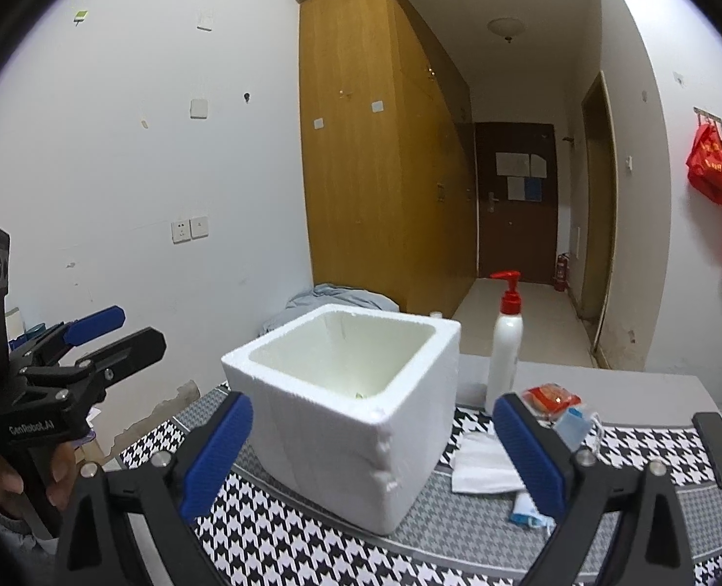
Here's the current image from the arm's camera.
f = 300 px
Input: The blue face mask at (575, 424) and the red packet at (550, 397): distance (meters)? Format: JSON
Output: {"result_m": 0.133}
Input: Compute the depth of the small blue-white pack at (526, 510) in camera coordinates. Measure in meters. Format: JSON
Output: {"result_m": 0.194}
Input: Estimate how far from the lens the folded white cloth at (482, 461) is. Measure in meters. Format: JSON
Output: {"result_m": 0.267}
Input: Roughly how far is the small blue-white pack at (526, 510) from the point at (222, 105) in the actual scene (meters)? Format: JSON
Output: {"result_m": 1.560}
